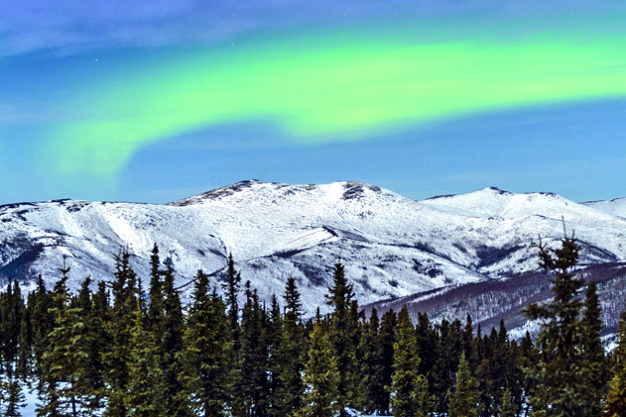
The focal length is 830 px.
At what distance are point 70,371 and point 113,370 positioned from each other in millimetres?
1858

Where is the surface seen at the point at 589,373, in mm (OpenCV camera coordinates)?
(7580, 4531, 21574)

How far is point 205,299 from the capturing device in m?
56.9

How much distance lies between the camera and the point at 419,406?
2647 inches

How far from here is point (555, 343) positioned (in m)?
22.1

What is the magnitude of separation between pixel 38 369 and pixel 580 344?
63031 mm

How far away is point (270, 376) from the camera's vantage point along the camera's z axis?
77.8m

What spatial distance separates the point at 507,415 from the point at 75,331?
96.2 feet

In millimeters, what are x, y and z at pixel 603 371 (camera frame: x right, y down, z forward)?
(9406, 5285, 25426)

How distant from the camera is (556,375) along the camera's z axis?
71.6ft

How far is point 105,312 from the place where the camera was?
70.1 m

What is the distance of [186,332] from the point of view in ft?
185

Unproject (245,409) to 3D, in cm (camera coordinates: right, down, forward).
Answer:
(-493, 1499, 6169)

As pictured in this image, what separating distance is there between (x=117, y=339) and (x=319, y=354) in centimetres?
1228

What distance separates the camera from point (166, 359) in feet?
188

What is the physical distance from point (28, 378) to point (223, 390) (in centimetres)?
3708

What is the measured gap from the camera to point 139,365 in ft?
119
